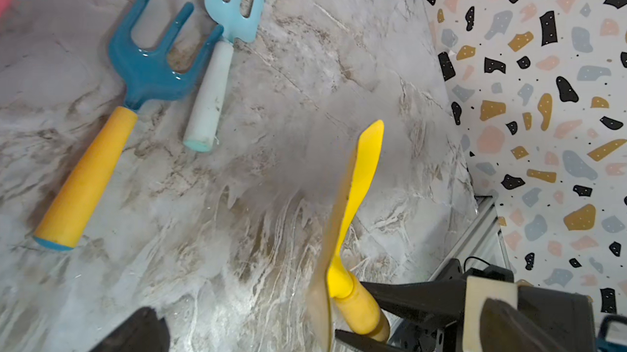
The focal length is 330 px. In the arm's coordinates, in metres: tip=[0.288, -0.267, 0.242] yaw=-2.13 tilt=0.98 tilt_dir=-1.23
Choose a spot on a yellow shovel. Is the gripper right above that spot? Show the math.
Yellow shovel: pixel (357, 306)
Where the gripper would land: (127, 257)
Error right in the image: about 0.091 m
Error up in the image: about -0.022 m
Image right, in the arm's axes = (cos(yaw), sin(yaw)) = (cos(-2.13), sin(-2.13)) = (-0.531, -0.848)
Image up, in the arm's axes = (-sin(yaw), cos(yaw)) = (0.848, -0.531)
Move = error right * image right + error up * image up = 0.091 * (-0.531, -0.848) + (-0.022) * (0.848, -0.531) = (-0.067, -0.065) m
Goal = tip + move = (0.288, -0.267) + (-0.067, -0.065) = (0.221, -0.332) m
Distance to move = sqrt((-0.067)^2 + (-0.065)^2) = 0.093 m
Lined up (within 0.02 m)? 0.093 >= 0.02, so no
